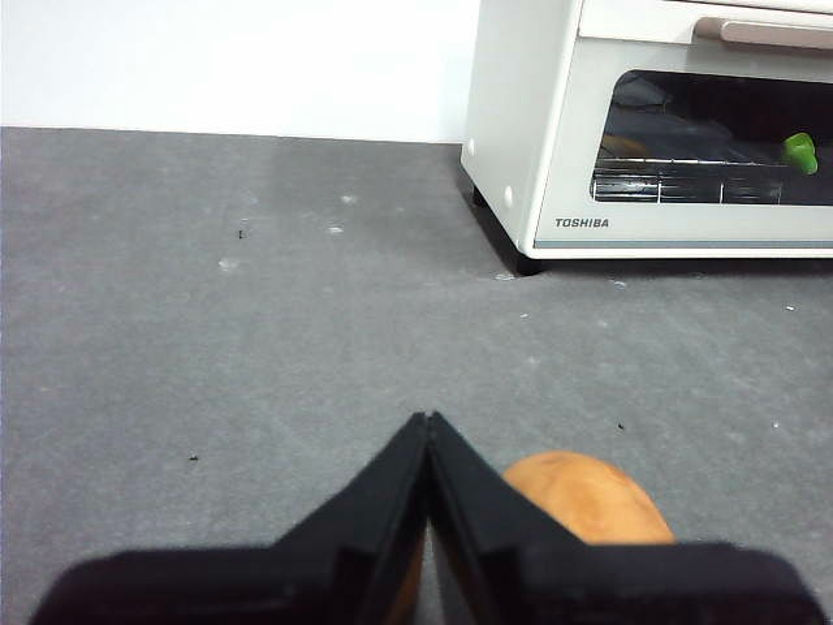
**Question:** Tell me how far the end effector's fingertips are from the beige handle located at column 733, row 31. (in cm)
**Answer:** 34.5 centimetres

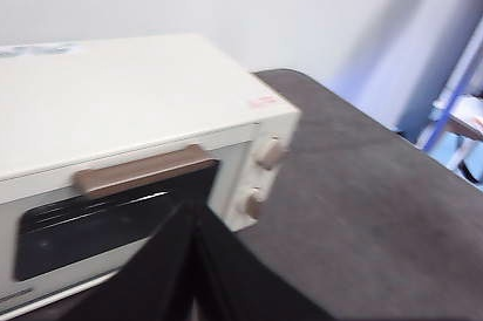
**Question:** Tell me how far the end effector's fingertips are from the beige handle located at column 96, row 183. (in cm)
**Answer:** 32.6 centimetres

